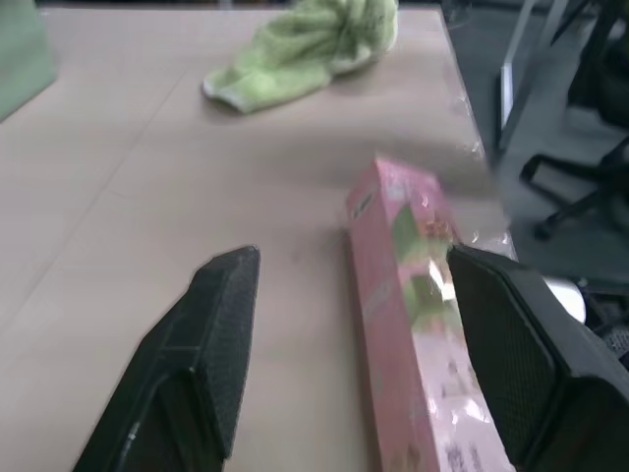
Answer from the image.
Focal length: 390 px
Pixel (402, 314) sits 19.4 centimeters from the camera.
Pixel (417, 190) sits 25.5 centimeters from the camera.
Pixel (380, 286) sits 22.4 centimeters from the camera.
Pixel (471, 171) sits 36.2 centimeters from the camera.
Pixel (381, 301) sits 21.9 centimeters from the camera.
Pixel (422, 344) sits 17.7 centimeters from the camera.
